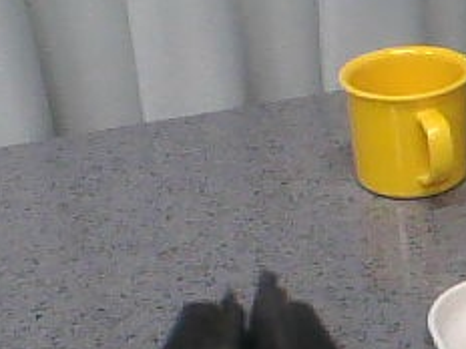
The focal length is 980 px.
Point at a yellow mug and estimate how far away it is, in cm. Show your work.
Pixel: (390, 153)
Endpoints: (406, 47), (406, 197)
Apparent size = 197 − 47 = 150 px
Real size ≈ 9.4 cm
Depth = focal length × real size ÷ apparent size = 980 × 9.4 ÷ 150 = 61.4 cm
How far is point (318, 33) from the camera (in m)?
0.727
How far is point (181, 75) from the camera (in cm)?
71.8
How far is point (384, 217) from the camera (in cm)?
55.9
